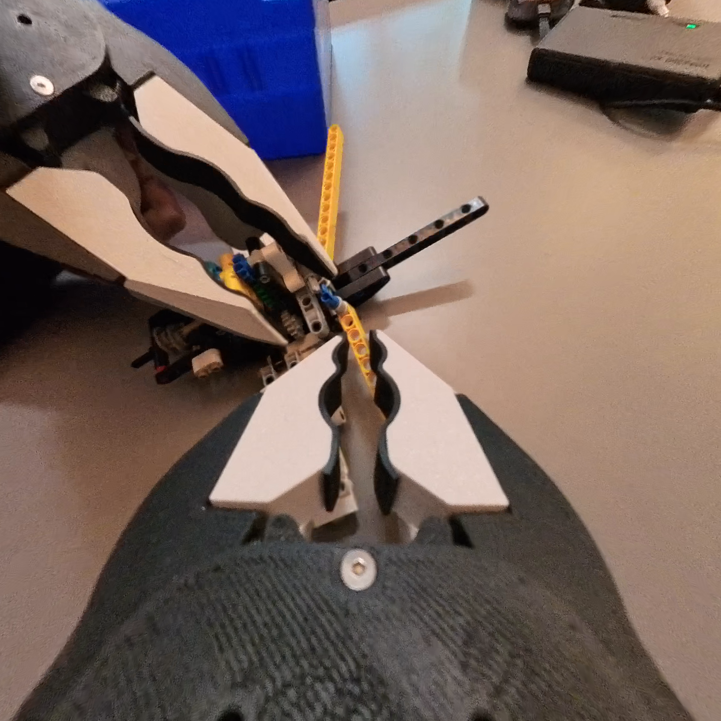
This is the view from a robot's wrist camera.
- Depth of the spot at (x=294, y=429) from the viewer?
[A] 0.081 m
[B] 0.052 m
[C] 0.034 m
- [A]
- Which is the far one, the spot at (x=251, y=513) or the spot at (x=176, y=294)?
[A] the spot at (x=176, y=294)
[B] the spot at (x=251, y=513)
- [A]
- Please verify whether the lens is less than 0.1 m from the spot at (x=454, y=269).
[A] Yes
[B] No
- [B]
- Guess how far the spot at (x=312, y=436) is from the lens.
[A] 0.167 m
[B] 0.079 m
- [B]
